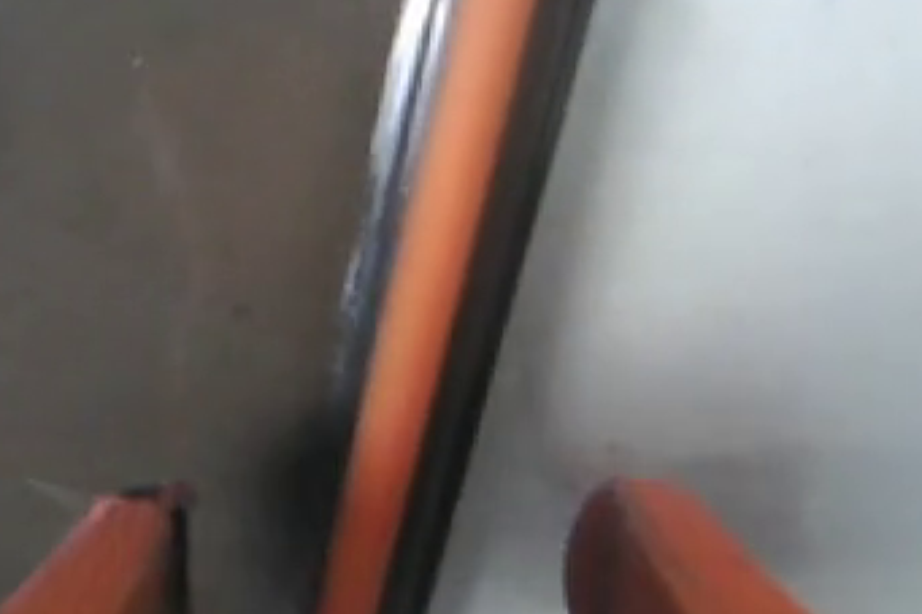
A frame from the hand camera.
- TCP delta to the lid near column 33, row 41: left: 3.3 cm; up: 4.5 cm; forward: 1.9 cm
